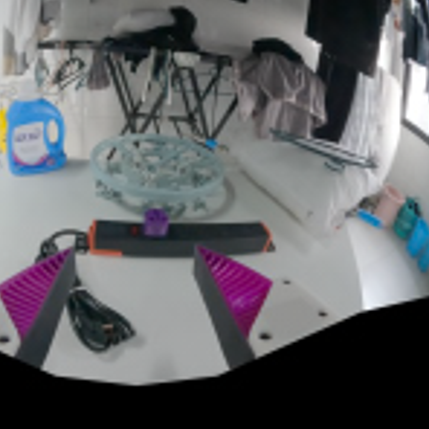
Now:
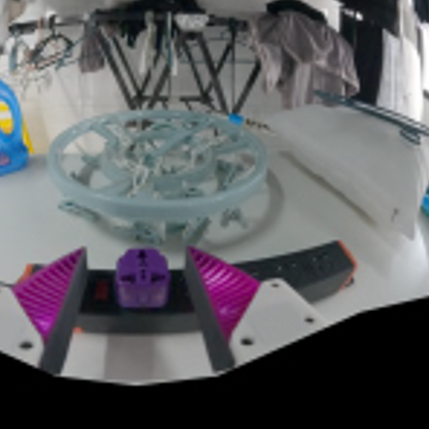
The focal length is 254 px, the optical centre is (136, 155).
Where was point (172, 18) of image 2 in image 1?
[171, 55]
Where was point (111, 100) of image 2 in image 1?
[109, 113]
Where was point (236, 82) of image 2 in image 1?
[216, 110]
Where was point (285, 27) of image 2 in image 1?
[264, 68]
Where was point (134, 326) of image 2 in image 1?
[150, 248]
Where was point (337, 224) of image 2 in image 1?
[270, 218]
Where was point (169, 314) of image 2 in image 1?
[167, 240]
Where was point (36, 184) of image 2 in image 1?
[75, 179]
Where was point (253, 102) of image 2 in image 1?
[233, 125]
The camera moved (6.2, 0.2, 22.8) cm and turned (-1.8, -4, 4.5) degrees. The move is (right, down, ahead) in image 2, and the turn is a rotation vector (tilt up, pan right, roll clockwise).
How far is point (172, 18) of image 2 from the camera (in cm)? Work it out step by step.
In image 1: (171, 55)
Lens distortion: too large to triangulate
Depth ≈ 81.9 cm
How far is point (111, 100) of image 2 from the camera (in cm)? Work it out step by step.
In image 1: (109, 113)
Lens distortion: small
Corrected for the turn = (109, 113) rotated by (1.8, 4, -4.5) degrees = (123, 107)
Parallax in x = 123 − 111 = 12 px
Pixels from centre = 123 − 136 = -13 px
Depth = (focal length × move right − pixels from centre × move ahead) / parallax = (254 × 6.2 − (-13) × 22.8) / 12 = (1574.8 − (-296.4)) / 12 = 1871.2 / 12 = 155.9 cm
